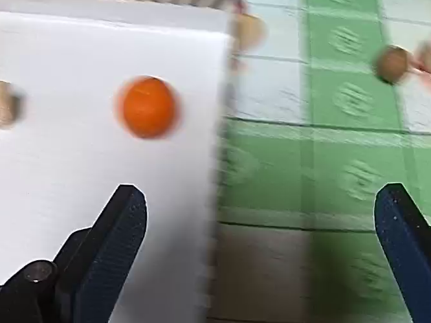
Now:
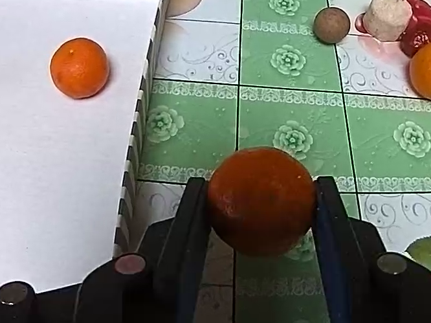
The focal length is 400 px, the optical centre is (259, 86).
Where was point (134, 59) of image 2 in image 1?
[203, 99]
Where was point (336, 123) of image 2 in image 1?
[401, 164]
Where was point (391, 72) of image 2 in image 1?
out of view
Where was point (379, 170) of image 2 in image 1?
out of view
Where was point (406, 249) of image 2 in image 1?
out of view
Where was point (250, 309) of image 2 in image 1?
out of view
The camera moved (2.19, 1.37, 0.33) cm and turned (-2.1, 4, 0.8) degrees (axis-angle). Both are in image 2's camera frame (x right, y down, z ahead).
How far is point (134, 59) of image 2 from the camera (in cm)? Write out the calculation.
In image 1: (203, 99)
Lens distortion: too large to triangulate
Depth ≈ 21.2 cm
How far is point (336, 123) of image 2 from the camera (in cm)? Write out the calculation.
In image 1: (401, 164)
Lens distortion: too large to triangulate
Depth ≈ 20.9 cm
